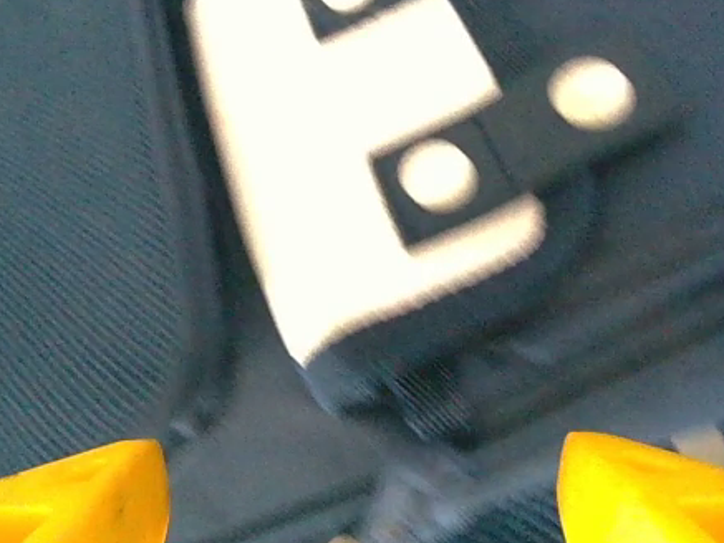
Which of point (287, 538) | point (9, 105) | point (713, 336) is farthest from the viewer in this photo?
point (9, 105)

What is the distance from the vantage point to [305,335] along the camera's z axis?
0.413 feet

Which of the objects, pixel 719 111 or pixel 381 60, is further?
pixel 381 60

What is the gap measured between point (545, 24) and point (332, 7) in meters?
0.05

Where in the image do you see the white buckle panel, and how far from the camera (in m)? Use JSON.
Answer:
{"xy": [355, 174], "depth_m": 0.132}

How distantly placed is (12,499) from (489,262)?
3.21 inches

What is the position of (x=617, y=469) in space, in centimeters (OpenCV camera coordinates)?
(3.1, 2.4, 8.0)

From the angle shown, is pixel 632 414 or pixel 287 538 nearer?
pixel 632 414

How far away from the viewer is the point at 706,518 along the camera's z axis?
7.4 cm

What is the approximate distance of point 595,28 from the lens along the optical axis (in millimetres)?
130

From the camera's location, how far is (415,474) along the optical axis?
127 millimetres

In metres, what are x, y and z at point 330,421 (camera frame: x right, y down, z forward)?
(-0.006, 0.030, 0.133)

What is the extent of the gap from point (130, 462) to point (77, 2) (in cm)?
14.1

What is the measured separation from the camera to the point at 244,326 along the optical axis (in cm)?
13.9

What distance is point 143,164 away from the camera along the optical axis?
15.0cm

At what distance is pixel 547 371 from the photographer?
0.12 metres

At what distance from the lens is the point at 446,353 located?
120 millimetres

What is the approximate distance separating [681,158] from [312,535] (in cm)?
10.4
